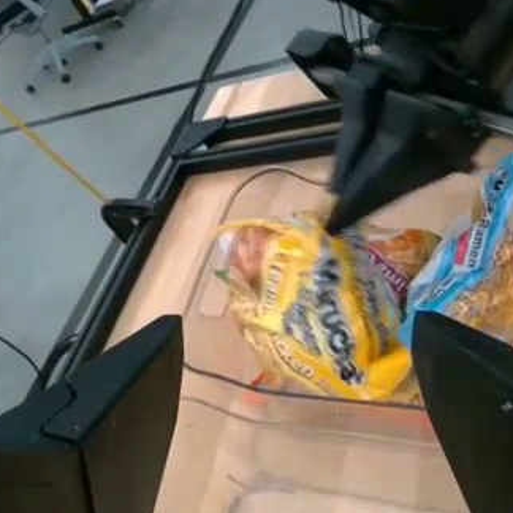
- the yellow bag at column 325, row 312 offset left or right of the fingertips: 0.033 m right
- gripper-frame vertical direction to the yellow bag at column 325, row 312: down
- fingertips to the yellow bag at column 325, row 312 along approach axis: 0.154 m
